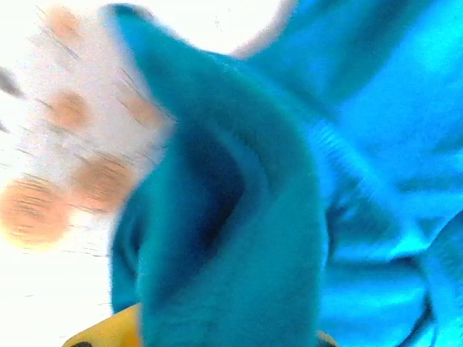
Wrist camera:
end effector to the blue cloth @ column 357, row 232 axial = 6.6 cm
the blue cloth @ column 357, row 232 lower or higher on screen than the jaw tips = higher
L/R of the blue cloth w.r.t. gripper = right
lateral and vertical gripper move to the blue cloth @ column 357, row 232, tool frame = 7.8 cm right and 2.1 cm down
